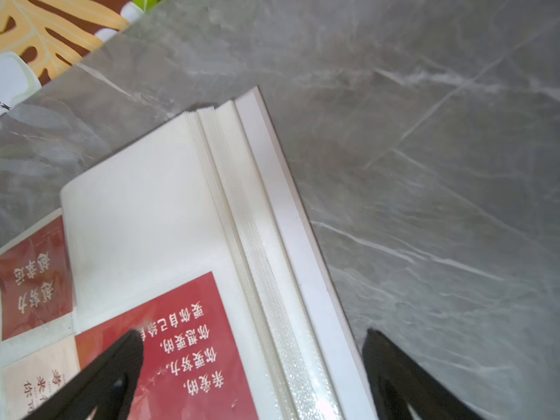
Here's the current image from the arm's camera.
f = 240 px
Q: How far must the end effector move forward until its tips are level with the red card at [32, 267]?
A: Measured along the approach axis, the fingertips are short of the red card at [32, 267] by 14.5cm.
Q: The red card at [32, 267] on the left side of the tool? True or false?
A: True.
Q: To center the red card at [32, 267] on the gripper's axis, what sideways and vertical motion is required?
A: To line the gripper up with the red card at [32, 267] in its own frame, it should move 24.9cm left and 8.5cm down.
